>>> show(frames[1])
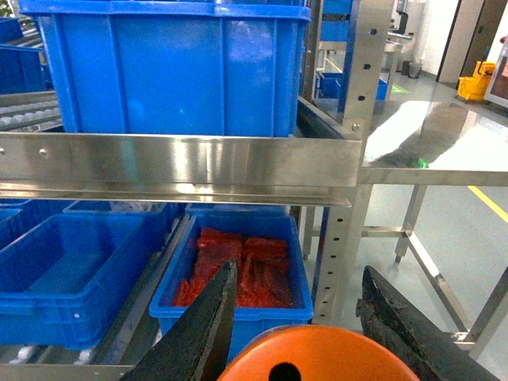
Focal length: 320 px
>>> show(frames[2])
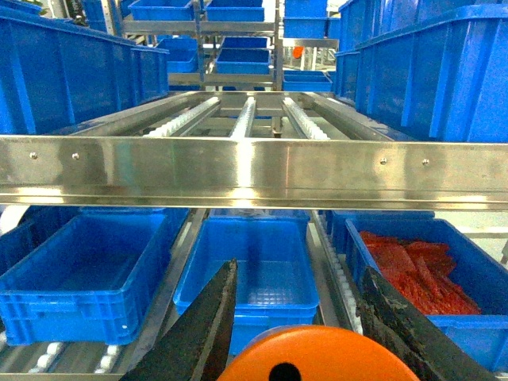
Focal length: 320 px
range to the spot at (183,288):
0.74 m.
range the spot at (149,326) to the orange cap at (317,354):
0.86 m.
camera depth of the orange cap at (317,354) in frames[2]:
0.06 m.
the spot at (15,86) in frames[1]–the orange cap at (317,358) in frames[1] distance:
1.43 m.
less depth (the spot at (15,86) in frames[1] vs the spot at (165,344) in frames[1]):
The spot at (165,344) in frames[1].
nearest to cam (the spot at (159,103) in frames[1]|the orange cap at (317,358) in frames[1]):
The orange cap at (317,358) in frames[1].
